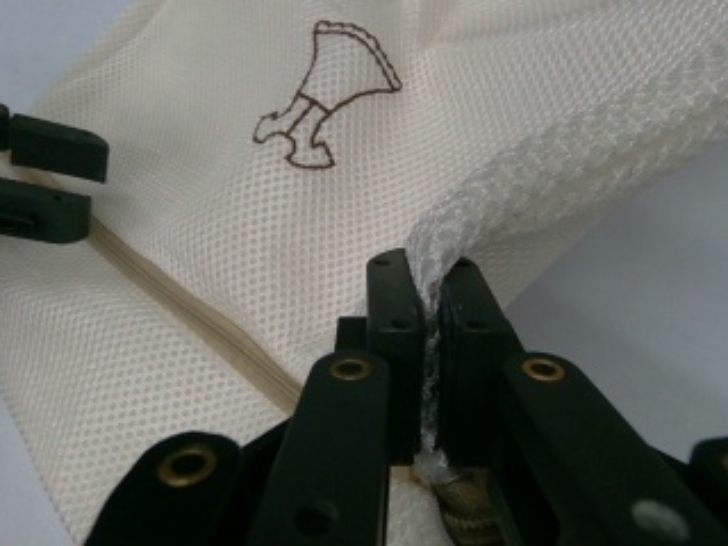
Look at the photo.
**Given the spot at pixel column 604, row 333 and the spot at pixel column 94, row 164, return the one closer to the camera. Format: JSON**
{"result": "spot at pixel column 604, row 333"}

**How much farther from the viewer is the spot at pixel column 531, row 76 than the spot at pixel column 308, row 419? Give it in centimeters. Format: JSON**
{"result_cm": 14.7}

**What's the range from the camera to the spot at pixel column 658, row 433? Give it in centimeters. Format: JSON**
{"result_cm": 15.6}

